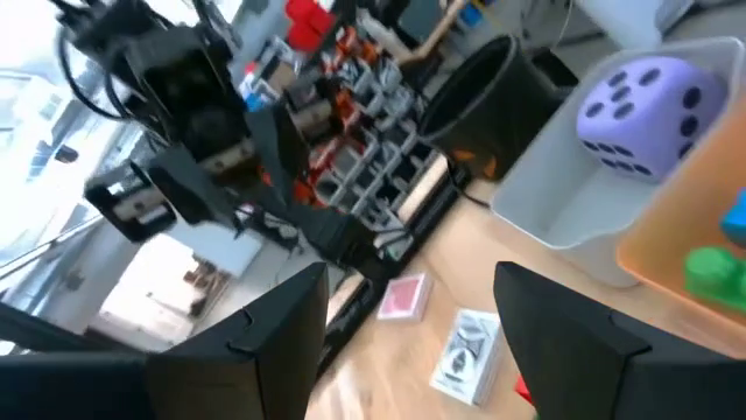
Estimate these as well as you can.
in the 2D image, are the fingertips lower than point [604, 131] Yes.
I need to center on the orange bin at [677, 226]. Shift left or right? Right, judging by the image.
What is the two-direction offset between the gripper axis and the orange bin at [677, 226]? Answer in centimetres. You'd move 20.3 centimetres to the right and 4.6 centimetres down.
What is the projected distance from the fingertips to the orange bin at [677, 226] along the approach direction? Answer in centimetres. 14.6 centimetres more.
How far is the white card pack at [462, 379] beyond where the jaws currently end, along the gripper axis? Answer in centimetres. It's 19.4 centimetres.
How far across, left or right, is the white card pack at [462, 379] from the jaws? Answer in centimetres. 7.6 centimetres to the right, more or less.
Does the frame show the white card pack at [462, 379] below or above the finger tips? The white card pack at [462, 379] appears below the finger tips in the frame.
